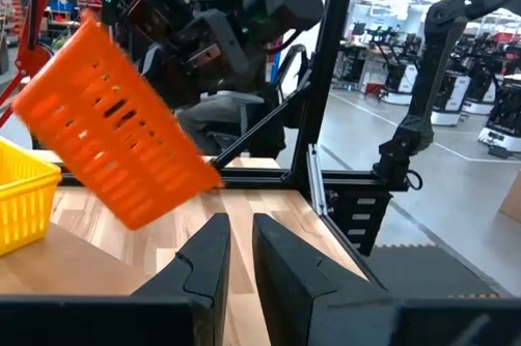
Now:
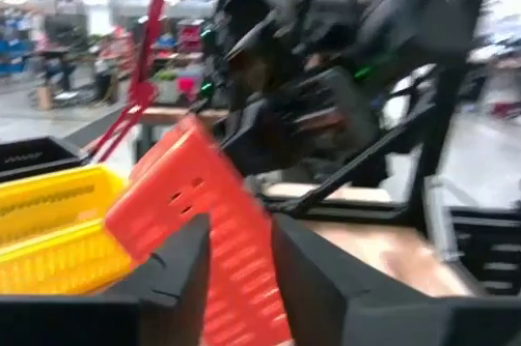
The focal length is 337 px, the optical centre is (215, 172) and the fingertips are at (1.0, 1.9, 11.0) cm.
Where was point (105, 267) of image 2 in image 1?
[7, 236]
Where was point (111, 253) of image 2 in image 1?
[17, 220]
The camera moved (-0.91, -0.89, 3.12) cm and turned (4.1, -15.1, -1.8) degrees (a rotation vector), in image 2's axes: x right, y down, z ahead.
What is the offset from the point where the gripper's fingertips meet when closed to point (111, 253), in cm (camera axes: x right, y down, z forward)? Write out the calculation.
Match in image 1: (17, 220)
Lens distortion: small
Without the rotation = (17, 220) rotated by (-4.1, 15.1, 1.8) degrees = (120, 234)
Disparity in y = 234 - 253 = -19 px
Pixels from centre = 234 - 172 = 62 px
Depth = (focal length * move down - pixels from centre * move ahead) / disparity = (337 * (-0.89) - 62 * 3.12) / (-19) = (-299.93 - 193.44) / (-19) = -493.37 / (-19) = 26.0 cm
Right of the camera = (x - centre x) * depth / focal length = (111 - 215) * 26.0 / 337 = -8.0 cm
Down from the camera = (y - centre y) * depth / focal length = (253 - 172) * 26.0 / 337 = 6.2 cm
From the fingertips = (right, down, depth) - fingertips = (-8.0, 6.2, 26.0) - (1.0, 1.9, 11.0) = (-9.0, 4.3, 15.0) cm
Is that point where the fingertips would close? no
